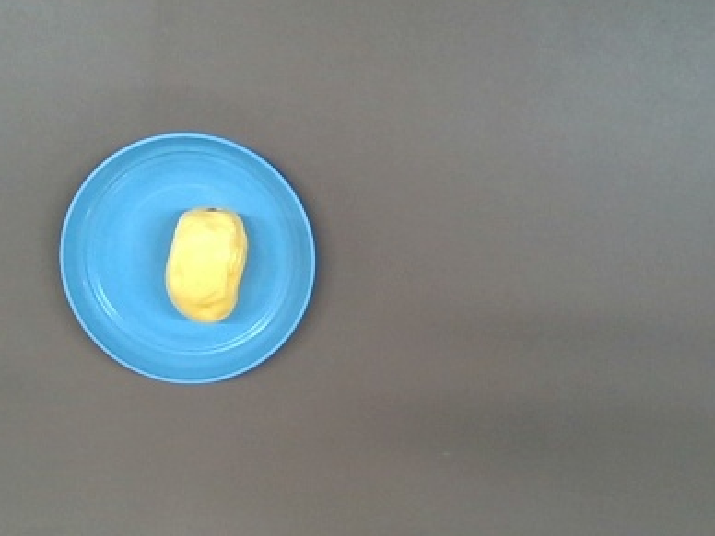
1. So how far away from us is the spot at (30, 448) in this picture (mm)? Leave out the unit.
584
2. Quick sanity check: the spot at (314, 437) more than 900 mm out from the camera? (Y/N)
N.
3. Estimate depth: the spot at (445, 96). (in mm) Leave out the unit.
569
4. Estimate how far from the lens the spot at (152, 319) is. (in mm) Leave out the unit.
569
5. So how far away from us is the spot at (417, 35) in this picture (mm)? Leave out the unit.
558
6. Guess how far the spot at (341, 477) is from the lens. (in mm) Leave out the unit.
621
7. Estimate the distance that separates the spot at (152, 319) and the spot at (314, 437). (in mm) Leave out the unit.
172
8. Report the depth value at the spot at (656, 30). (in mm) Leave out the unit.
579
